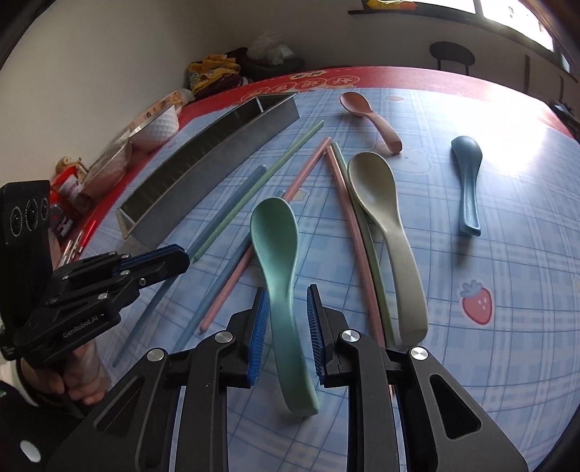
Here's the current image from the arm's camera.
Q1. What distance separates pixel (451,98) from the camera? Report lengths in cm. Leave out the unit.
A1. 23.6

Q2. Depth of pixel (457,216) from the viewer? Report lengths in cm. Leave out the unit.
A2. 13.3

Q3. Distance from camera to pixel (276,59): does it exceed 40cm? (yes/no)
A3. yes

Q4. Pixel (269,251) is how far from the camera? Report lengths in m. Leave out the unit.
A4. 0.154

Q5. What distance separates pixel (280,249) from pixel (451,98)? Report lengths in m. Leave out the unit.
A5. 0.378

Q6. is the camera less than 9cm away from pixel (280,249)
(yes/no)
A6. no

